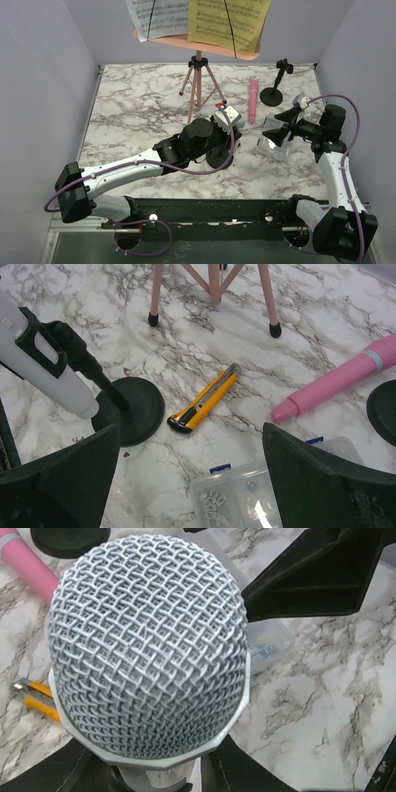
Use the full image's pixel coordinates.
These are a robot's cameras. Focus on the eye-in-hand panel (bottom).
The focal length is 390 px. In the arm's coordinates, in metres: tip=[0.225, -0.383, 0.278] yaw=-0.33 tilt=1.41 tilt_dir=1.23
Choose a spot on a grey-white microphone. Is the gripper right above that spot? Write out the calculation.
Grey-white microphone: at (149, 644)
Where the gripper would land: (157, 723)
Offset right in the image ≈ -0.003 m
Offset up in the image ≈ -0.013 m (as if seen from straight overhead; perspective puts the point's pixel above the landing spot)
Image right, in the arm's axes = (cos(yaw), sin(yaw)) = (cos(-0.33), sin(-0.33)) = (0.946, -0.324)
Image up, in the arm's axes = (-sin(yaw), cos(yaw)) = (0.324, 0.946)
Move = offset right * image right + offset up * image up = -0.003 * (0.946, -0.324) + (-0.013) * (0.324, 0.946) = (-0.007, -0.011) m
Goal = tip + move = (0.225, -0.383) + (-0.007, -0.011) = (0.218, -0.394) m
Length of the move = sqrt((-0.007)^2 + (-0.011)^2) = 0.013 m
Lined up (within 0.02 m)? 0.013 < 0.02, so yes
